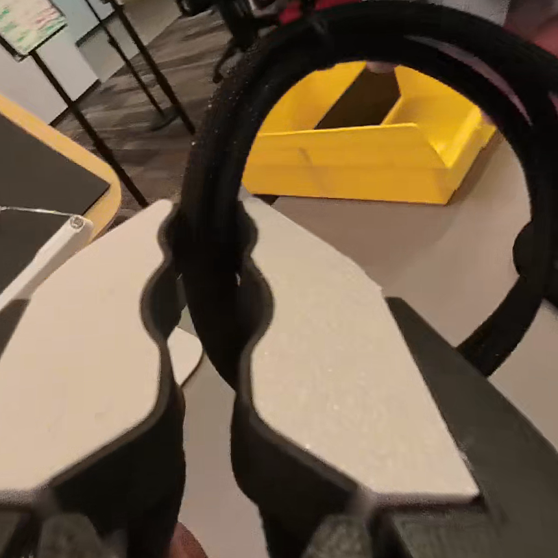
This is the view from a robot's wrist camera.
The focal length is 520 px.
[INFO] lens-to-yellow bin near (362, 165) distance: 52.5 centimetres
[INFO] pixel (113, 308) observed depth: 8.8 centimetres
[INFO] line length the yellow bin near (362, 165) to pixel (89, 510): 49.2 centimetres
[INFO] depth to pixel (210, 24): 448.1 centimetres
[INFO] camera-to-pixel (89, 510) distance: 6.5 centimetres
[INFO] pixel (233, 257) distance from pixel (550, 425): 30.2 centimetres
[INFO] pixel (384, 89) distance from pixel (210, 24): 441.4 centimetres
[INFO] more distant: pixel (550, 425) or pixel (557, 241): pixel (550, 425)
